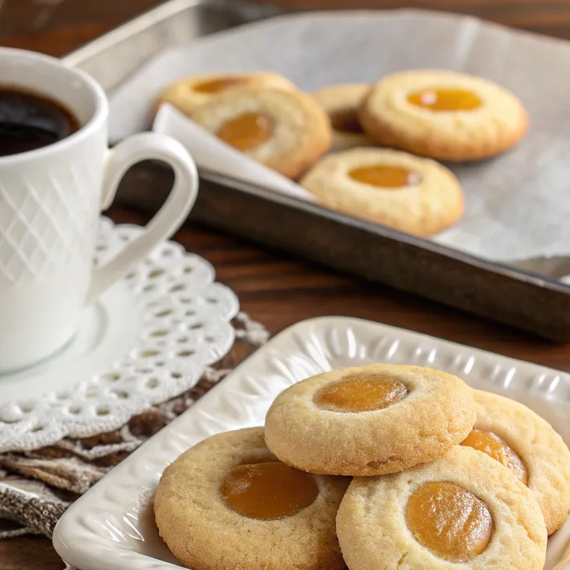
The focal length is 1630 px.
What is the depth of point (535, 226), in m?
0.62
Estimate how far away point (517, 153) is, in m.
0.66
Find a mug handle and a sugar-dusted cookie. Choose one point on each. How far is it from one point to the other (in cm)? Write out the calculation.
Mug handle: pixel (161, 216), depth ≈ 51.1 cm
Sugar-dusted cookie: pixel (369, 419), depth ≈ 41.0 cm
Offset in the image plane ≈ 7.9 cm
Depth offset = 51.1 - 41.0 = 10.1 cm
Distance = √(offset in the image plane² + depth offset²) = √(7.9² + 10.1²) = 12.8 cm
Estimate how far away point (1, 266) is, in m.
0.47
